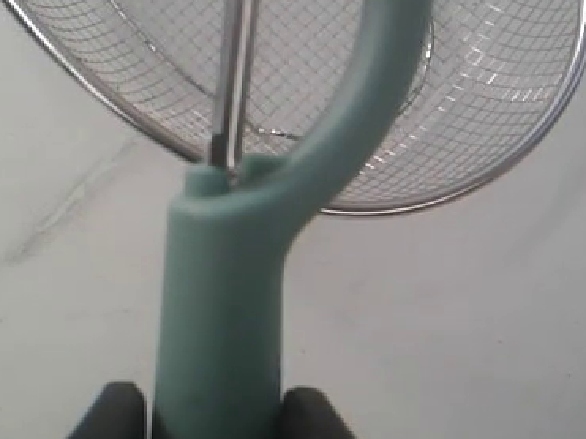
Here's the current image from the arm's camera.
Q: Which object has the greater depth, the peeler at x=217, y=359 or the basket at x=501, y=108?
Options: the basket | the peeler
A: the basket
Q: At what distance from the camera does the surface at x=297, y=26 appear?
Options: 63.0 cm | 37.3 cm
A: 37.3 cm
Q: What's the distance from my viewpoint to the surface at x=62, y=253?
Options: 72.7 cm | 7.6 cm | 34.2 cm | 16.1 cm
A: 34.2 cm
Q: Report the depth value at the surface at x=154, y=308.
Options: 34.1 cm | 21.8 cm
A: 34.1 cm
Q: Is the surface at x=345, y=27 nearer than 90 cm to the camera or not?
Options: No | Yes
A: Yes
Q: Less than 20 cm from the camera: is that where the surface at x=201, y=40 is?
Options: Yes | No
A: No
